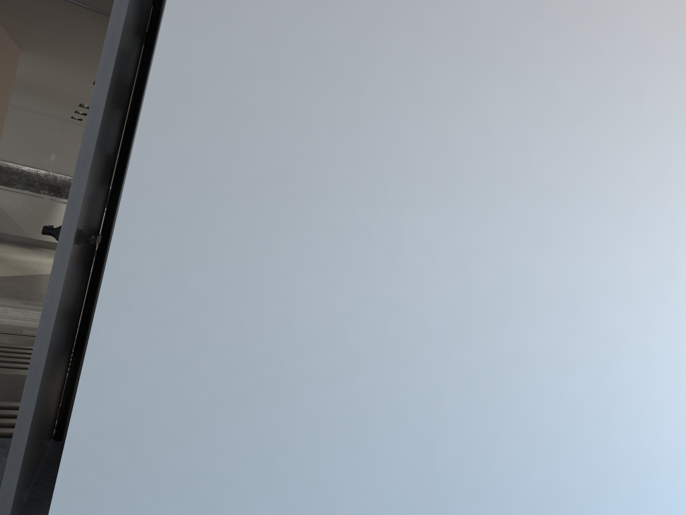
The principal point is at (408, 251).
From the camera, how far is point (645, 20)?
6.30 ft

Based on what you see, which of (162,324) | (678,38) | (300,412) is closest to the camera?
(162,324)

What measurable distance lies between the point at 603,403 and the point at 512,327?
46 cm

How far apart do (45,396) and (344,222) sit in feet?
4.30

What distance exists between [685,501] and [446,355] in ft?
3.83

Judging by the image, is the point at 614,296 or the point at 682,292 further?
the point at 682,292

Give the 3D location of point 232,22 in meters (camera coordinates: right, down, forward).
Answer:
(-0.42, -0.54, 1.40)

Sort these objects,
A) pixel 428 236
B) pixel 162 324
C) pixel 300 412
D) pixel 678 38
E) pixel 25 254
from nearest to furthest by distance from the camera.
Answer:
pixel 162 324 → pixel 300 412 → pixel 428 236 → pixel 678 38 → pixel 25 254

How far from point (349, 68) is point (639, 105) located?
997 millimetres

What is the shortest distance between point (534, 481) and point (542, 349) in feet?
1.37

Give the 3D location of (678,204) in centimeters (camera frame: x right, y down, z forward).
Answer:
(93, -16, 203)

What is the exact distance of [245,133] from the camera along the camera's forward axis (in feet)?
4.68

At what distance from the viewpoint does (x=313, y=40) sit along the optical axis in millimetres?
1482

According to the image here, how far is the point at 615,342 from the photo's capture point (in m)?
1.95

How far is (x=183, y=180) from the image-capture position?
138 cm

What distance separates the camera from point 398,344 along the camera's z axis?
5.34 feet

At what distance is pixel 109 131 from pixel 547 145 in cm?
154

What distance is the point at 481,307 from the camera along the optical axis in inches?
68.1

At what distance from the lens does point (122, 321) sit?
1.34 m

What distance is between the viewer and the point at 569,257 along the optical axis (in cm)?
185

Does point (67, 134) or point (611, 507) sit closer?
point (611, 507)

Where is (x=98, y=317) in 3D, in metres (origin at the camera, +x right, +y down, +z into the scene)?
(-0.69, 0.15, 1.32)
